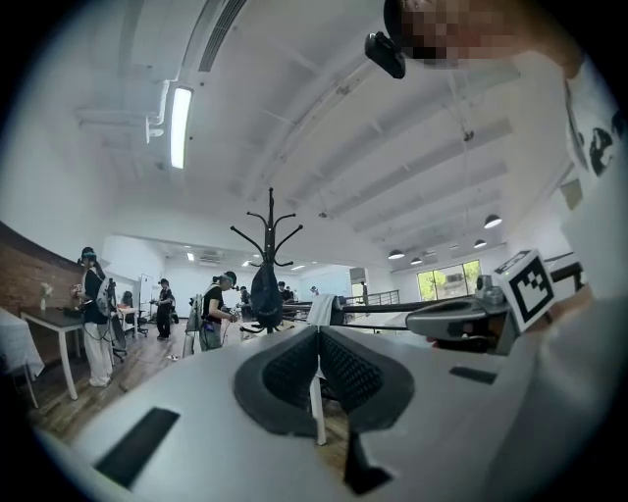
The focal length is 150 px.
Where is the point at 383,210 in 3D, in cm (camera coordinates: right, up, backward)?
(208.5, 124.3, -422.5)

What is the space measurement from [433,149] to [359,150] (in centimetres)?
155.0

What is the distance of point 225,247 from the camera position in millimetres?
2762

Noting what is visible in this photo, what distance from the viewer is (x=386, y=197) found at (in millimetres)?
3659

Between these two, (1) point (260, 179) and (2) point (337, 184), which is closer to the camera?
(1) point (260, 179)

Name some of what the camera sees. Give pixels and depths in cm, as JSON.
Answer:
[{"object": "coat stand", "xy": [269, 235], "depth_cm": 77.5}]

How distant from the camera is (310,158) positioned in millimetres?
2497

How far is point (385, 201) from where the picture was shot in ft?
12.509

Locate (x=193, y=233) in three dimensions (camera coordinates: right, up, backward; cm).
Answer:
(-237.0, 33.1, -241.4)

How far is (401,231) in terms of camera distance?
4.929 metres

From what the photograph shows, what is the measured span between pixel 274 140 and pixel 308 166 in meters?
0.864

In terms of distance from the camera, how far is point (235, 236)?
9.580 feet

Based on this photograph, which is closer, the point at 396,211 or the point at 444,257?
the point at 396,211

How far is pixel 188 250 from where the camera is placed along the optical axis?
4208 mm

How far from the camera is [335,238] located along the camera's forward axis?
15.248 ft

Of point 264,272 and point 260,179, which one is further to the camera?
point 260,179

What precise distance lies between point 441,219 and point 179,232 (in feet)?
23.314

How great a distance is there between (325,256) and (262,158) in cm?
297.9
